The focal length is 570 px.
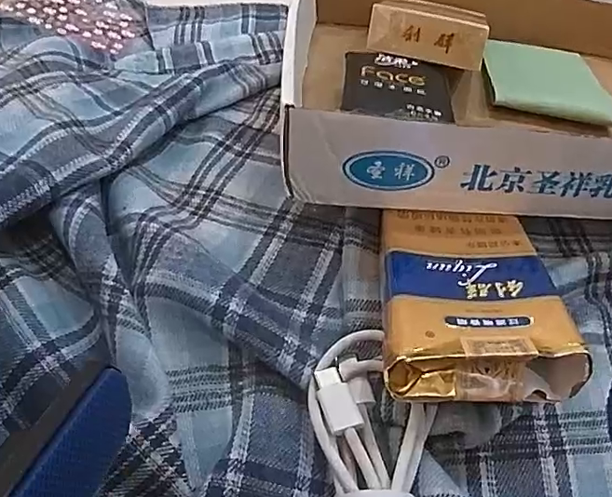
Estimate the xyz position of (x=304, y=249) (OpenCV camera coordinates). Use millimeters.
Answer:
(-1, 1, 225)

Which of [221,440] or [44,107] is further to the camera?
[44,107]

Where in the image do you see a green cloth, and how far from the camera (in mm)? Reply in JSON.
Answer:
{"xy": [550, 80], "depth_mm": 280}

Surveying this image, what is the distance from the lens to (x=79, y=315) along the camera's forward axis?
0.194m

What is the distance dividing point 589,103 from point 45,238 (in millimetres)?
261

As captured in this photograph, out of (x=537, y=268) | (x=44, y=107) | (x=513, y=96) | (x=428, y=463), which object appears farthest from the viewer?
(x=513, y=96)

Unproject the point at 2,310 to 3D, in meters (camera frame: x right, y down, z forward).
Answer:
(-0.107, 0.023, 0.180)

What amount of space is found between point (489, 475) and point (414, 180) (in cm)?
10.3

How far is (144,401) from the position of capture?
0.162 m

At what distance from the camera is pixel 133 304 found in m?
0.179

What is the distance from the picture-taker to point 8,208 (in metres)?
0.181

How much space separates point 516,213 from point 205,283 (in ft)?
0.382

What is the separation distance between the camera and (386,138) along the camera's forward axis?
0.185 meters

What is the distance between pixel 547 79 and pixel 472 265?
0.526 ft

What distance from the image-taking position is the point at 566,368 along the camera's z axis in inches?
5.72

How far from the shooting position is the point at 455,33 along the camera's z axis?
0.801 ft

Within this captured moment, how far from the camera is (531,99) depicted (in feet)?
0.859

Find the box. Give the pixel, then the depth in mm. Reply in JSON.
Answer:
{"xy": [517, 178], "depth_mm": 194}

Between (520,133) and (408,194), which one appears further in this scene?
(408,194)
